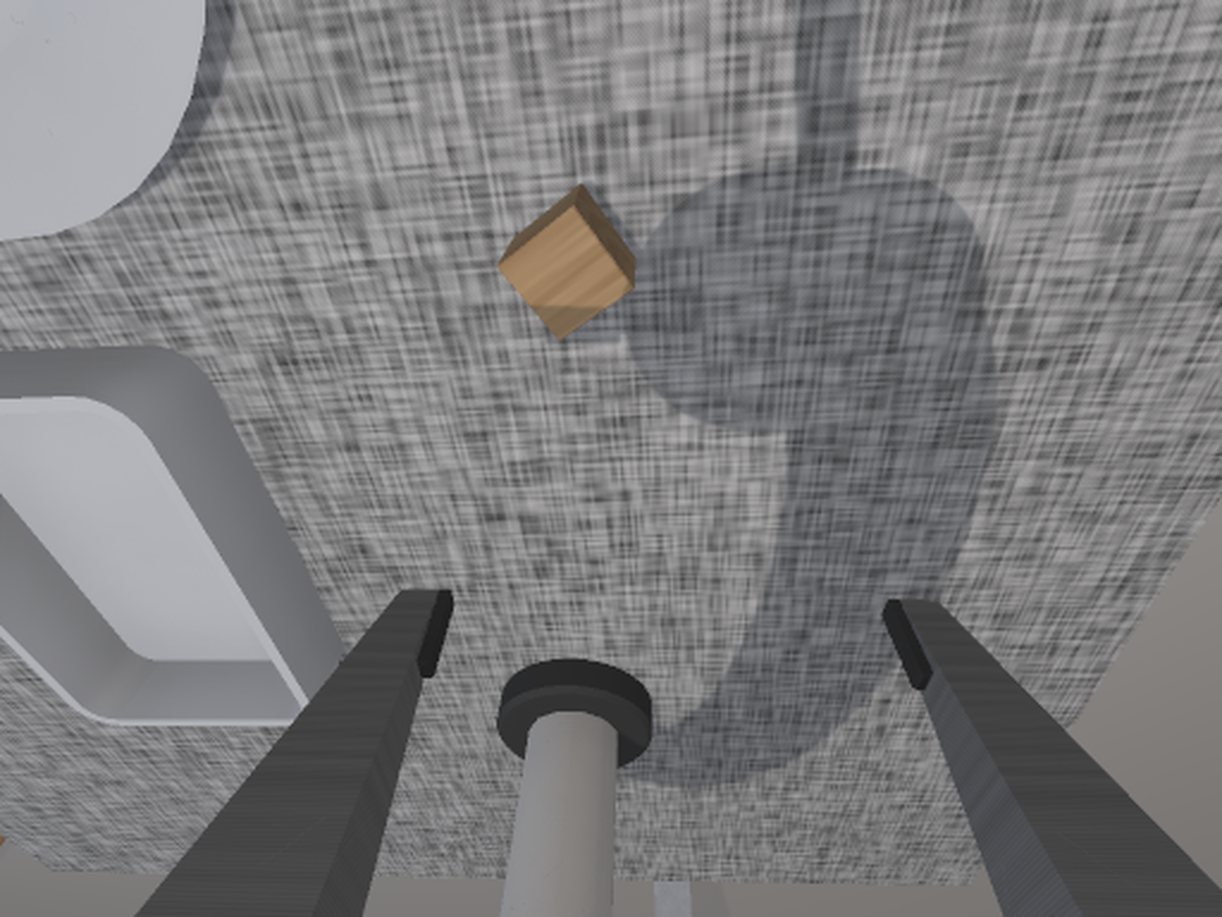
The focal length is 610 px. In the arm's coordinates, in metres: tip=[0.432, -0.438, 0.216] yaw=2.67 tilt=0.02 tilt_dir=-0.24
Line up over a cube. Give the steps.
Cube: at (569, 263)
Where the gripper would land: (655, 307)
Offset right in the picture ~ -0.027 m
Offset up in the picture ~ 0.024 m
Picture right, in the arm's axes = (cos(yaw), sin(yaw)) = (cos(2.67), sin(2.67)) = (-0.891, 0.454)
Picture up, in the arm's axes = (-sin(yaw), cos(yaw)) = (-0.454, -0.891)
Move = offset right * picture right + offset up * picture up = -0.027 * (-0.891, 0.454) + 0.024 * (-0.454, -0.891) = (0.013, -0.034) m
Goal = tip + move = (0.432, -0.438) + (0.013, -0.034) = (0.445, -0.472) m
Length of the move = sqrt(0.013**2 + (-0.034)**2) = 0.036 m
Lined up before the move (within 0.02 m)? 0.036 >= 0.02, so no
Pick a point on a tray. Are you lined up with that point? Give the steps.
Tray: at (132, 557)
Where the gripper would land: (655, 307)
Offset right in the picture ~ -0.250 m
Offset up in the picture ~ -0.135 m
Picture right, in the arm's axes = (cos(yaw), sin(yaw)) = (cos(2.67), sin(2.67)) = (-0.891, 0.454)
Picture up, in the arm's axes = (-sin(yaw), cos(yaw)) = (-0.454, -0.891)
Move = offset right * picture right + offset up * picture up = -0.250 * (-0.891, 0.454) + (-0.135) * (-0.454, -0.891) = (0.284, 0.007) m
Goal = tip + move = (0.432, -0.438) + (0.284, 0.007) = (0.716, -0.431) m
Length of the move = sqrt(0.284**2 + 0.007**2) = 0.284 m
Lined up (within 0.02 m)? 0.284 >= 0.02, so no
